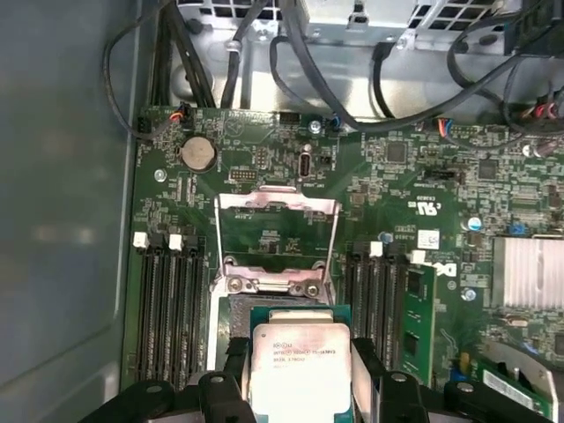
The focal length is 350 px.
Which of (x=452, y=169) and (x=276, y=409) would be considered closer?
(x=276, y=409)

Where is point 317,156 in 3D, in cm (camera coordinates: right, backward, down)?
(2.3, -21.7, -3.6)

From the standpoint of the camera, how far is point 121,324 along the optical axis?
0.694 ft

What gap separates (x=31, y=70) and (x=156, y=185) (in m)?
0.099

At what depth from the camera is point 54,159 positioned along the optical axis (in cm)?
14.3

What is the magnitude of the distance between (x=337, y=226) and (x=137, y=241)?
11.9 centimetres

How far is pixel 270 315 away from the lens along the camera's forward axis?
15.6 centimetres

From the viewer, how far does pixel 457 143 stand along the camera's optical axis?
0.660 feet

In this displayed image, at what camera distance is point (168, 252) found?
209mm

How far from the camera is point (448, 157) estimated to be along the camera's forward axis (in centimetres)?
21.8

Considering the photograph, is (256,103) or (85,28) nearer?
(85,28)

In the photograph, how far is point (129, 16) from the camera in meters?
0.202

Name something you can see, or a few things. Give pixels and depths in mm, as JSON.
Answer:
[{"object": "cpu", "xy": [296, 374], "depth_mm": 151}, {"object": "cover", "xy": [276, 196], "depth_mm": 215}]

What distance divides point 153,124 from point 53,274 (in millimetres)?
110

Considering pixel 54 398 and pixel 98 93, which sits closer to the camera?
pixel 54 398

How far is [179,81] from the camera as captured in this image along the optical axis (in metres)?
0.234

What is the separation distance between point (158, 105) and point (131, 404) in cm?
17.7

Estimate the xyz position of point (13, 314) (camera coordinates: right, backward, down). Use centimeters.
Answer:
(-9.7, -12.6, 3.6)
